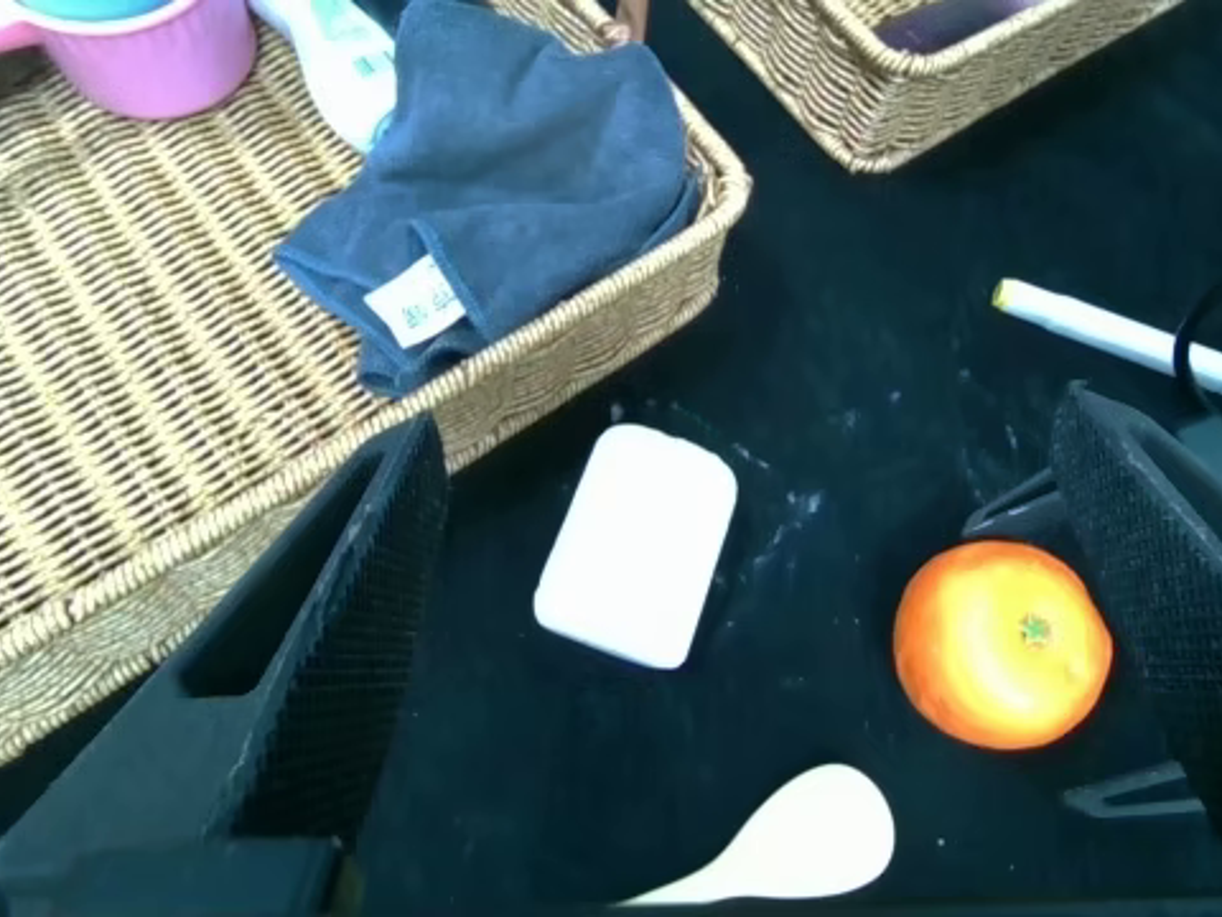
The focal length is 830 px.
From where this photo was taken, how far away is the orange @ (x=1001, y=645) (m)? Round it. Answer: 0.28 meters
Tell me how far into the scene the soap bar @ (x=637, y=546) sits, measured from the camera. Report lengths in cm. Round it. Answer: 31 centimeters
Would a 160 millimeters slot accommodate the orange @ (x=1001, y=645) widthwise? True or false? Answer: true
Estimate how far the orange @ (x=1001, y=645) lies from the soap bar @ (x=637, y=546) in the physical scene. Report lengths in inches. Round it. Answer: 5 inches
